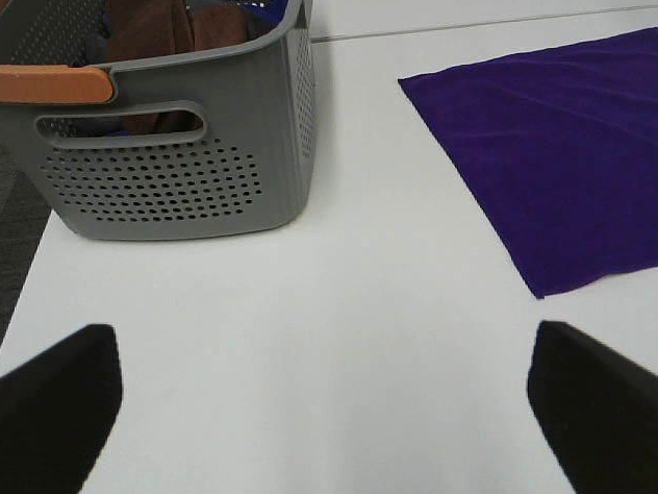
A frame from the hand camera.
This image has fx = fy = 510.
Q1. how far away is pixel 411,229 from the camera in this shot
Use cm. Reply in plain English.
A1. The estimated depth of pixel 411,229 from the camera is 46.9 cm.

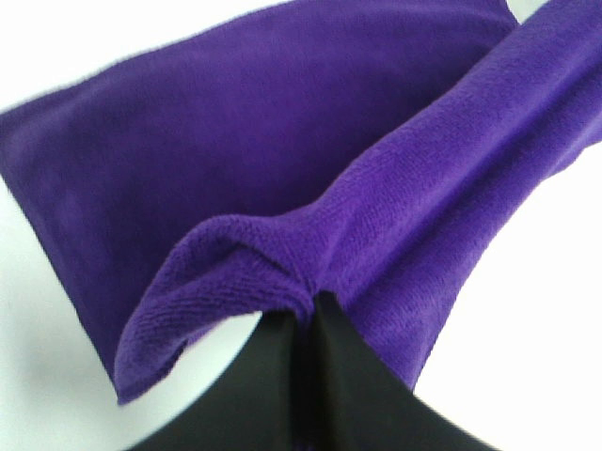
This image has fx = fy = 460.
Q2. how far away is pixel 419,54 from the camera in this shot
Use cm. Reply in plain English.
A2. The estimated depth of pixel 419,54 from the camera is 26.0 cm.

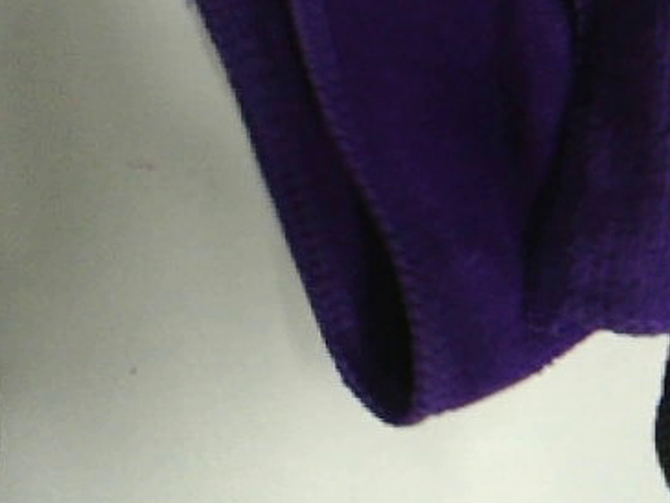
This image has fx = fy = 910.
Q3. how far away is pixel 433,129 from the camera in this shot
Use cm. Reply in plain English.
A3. The estimated depth of pixel 433,129 from the camera is 14.9 cm.

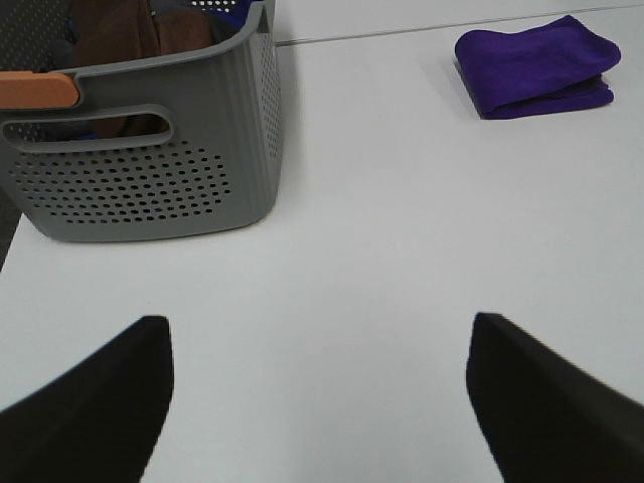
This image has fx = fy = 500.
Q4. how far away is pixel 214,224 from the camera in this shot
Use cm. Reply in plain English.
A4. The estimated depth of pixel 214,224 from the camera is 46.3 cm.

